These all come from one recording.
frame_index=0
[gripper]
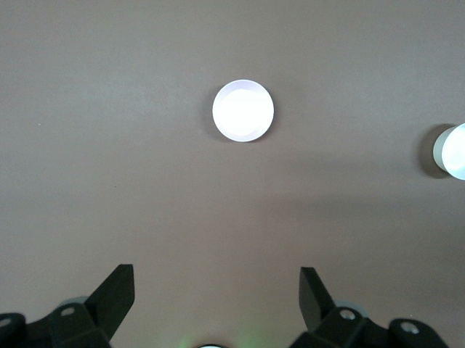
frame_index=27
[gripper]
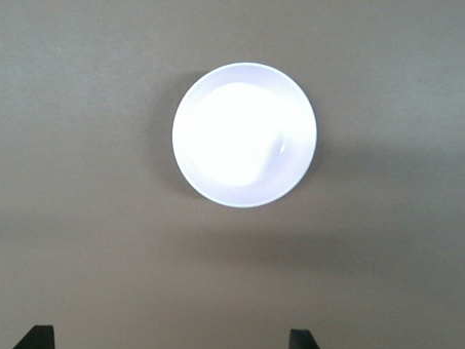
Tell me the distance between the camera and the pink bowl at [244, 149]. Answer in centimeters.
About 37.6 cm
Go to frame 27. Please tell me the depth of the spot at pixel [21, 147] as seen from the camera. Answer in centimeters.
About 36.5 cm
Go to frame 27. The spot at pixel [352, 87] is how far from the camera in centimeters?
About 38.4 cm
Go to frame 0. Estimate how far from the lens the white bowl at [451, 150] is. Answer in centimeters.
About 55.0 cm
